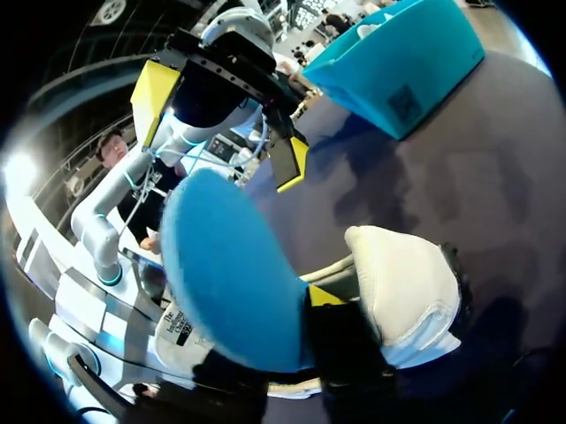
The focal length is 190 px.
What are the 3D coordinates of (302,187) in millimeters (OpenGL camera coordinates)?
(16, 63, -395)

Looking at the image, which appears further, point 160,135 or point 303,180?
point 160,135

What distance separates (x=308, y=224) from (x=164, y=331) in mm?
262

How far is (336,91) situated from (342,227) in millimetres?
250

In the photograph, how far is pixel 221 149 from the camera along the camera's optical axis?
4.740 metres

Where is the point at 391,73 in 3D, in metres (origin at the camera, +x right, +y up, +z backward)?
(0.115, 0.173, -0.152)

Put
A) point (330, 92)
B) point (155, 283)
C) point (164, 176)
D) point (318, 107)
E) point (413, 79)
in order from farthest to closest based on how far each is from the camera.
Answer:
1. point (155, 283)
2. point (164, 176)
3. point (318, 107)
4. point (330, 92)
5. point (413, 79)

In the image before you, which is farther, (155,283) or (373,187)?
(155,283)

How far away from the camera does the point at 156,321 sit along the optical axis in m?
0.542

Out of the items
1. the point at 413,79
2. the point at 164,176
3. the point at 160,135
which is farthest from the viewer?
the point at 164,176

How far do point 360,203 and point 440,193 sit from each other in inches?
4.37

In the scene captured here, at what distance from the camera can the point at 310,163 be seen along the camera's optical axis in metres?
0.417

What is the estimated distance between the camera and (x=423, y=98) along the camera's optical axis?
0.169m

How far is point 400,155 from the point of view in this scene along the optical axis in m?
0.211

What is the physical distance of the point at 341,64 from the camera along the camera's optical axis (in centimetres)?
14.8

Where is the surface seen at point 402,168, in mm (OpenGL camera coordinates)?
(134, 61, -200)

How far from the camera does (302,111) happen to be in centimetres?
194.0

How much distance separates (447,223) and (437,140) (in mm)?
112

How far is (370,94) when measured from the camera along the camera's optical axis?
17.5 centimetres

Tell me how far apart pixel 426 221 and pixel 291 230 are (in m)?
0.246

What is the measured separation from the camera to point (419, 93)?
16.4 centimetres

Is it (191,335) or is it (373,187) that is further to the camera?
(373,187)

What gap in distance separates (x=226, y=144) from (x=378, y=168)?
5411 millimetres
